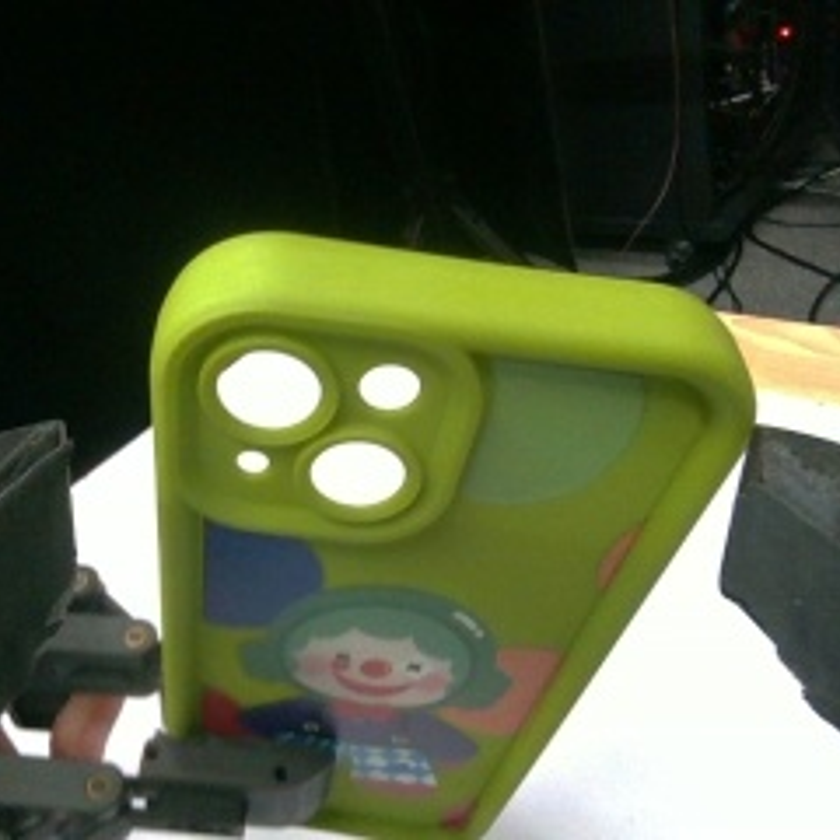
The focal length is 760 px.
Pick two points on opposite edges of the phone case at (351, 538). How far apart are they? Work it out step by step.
True span ≈ 7.5 cm
Endpoints: (160, 512), (652, 579)
Apparent span = √((652 − 160)² + (579 − 512)²) = 497 px
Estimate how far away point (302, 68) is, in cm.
140.4
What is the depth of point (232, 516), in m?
0.114
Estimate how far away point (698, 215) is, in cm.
156.8
